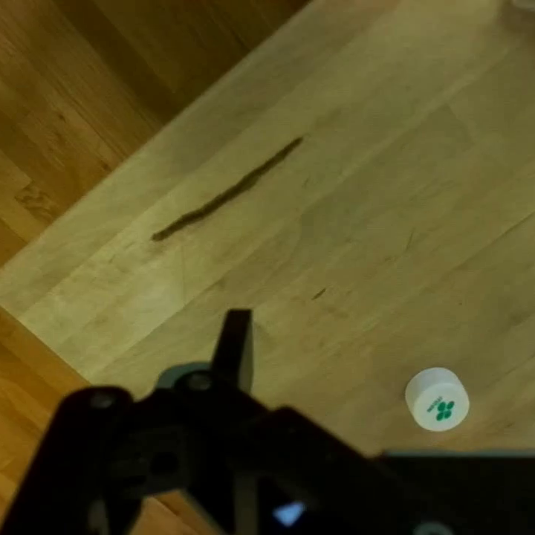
Query: Measure the width of the white lid from the image. Use cm. Leave out the unit.
Result: 3.0
Query: How far is the table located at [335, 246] from where the picture was taken? Use cm. Leave out the unit.
Result: 25.9
